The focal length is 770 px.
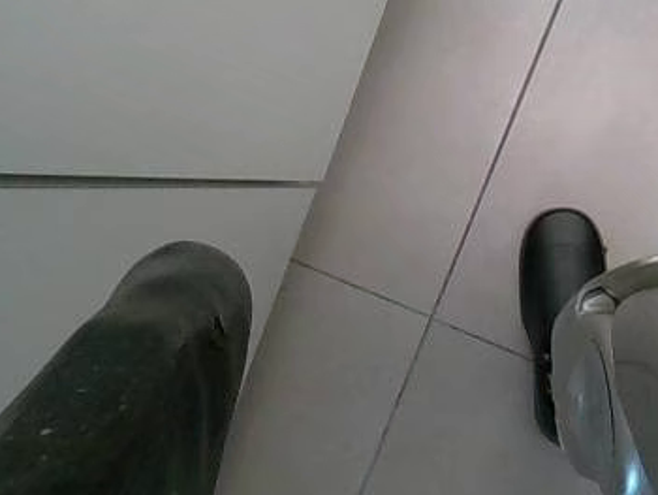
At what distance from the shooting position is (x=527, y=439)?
61.5 cm

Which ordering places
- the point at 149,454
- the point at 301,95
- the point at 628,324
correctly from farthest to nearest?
1. the point at 301,95
2. the point at 628,324
3. the point at 149,454

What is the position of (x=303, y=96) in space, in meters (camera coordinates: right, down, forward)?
(-0.014, -0.091, 0.470)

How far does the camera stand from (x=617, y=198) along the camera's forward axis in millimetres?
593

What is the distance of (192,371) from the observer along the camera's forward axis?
3.09 inches

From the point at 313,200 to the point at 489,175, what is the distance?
147mm

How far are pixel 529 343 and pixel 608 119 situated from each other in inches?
7.53

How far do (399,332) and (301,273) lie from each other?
96mm

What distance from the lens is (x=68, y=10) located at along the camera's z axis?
0.257m

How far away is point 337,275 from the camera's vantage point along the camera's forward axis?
2.133 feet

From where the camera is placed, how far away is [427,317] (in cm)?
63.6

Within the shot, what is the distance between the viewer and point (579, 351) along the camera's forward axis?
33.8 centimetres

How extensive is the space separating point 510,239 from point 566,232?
4.9 cm

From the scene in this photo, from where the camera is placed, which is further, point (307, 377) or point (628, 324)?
point (307, 377)

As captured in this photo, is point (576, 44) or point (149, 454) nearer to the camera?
point (149, 454)

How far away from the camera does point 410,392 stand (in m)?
0.639

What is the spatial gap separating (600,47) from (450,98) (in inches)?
4.95

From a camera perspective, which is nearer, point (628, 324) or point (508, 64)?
point (628, 324)

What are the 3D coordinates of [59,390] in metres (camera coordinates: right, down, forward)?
(-0.023, 0.012, 0.070)

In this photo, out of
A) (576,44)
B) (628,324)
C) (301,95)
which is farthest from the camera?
(576,44)

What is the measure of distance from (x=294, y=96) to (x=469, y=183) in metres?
0.213

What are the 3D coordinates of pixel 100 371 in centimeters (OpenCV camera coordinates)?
(-2.0, 1.1, 7.2)

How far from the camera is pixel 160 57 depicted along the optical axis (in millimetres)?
316
